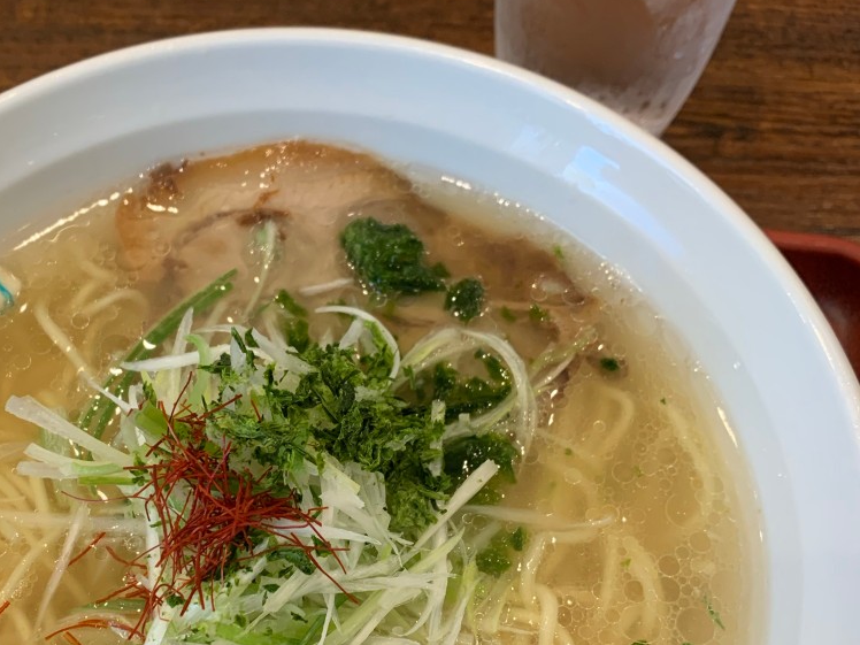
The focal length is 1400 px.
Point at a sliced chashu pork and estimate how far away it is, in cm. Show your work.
Location: (311, 229)
Edge pixels: (127, 198), (593, 307)
Span in the image = √((593 - 127)² + (307 - 198)²) = 479 px
True span ≈ 9.3 cm
Depth = focal length · true span / span in the image = 1400 · 9.3 / 479 = 27.2 cm
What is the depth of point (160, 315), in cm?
26.5
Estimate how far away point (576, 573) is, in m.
0.241
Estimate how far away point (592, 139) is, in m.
0.247
